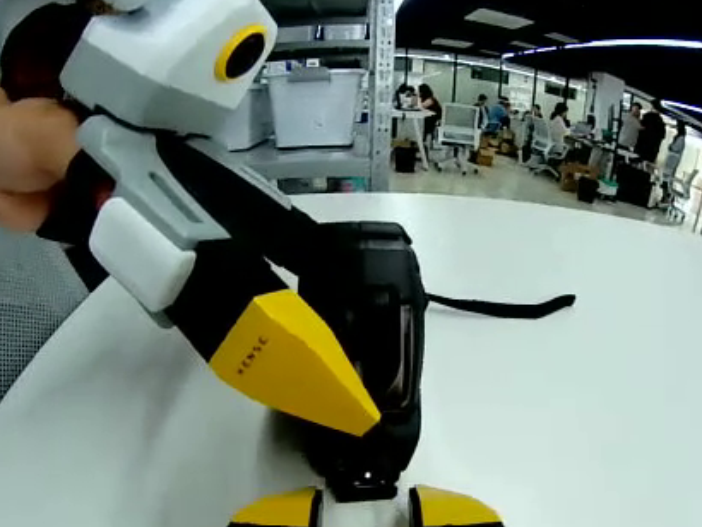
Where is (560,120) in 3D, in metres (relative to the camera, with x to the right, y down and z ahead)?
(2.759, -2.052, 4.053)

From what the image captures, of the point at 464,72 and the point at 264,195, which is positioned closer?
the point at 264,195

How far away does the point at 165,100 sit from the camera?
106 mm

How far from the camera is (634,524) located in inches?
3.45

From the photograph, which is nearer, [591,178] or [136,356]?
[136,356]

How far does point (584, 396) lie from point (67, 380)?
0.32 metres

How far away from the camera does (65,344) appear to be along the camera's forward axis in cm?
20.8

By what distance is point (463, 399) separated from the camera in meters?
0.17

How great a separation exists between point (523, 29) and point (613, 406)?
6098 mm

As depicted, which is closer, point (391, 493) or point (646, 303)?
point (391, 493)

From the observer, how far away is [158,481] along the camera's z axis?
121mm

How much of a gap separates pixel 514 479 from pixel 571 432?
45 mm

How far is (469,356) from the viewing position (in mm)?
197

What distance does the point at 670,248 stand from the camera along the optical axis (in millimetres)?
390

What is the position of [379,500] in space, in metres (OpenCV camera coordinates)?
(0.010, 0.092, 0.119)

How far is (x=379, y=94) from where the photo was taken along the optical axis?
0.85 meters

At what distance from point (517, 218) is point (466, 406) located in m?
0.34

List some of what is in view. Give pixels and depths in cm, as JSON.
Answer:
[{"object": "blade hook", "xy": [363, 486], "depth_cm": 11.7}]
